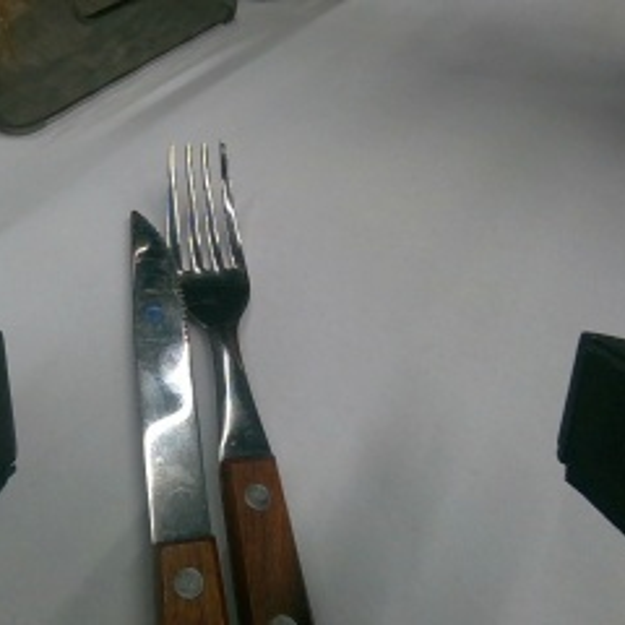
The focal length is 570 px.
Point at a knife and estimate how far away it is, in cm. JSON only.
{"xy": [186, 555], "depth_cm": 11.6}
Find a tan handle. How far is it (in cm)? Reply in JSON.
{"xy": [269, 592], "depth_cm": 11.3}
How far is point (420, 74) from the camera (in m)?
0.28
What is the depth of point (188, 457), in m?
0.13
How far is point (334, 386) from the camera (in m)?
0.16
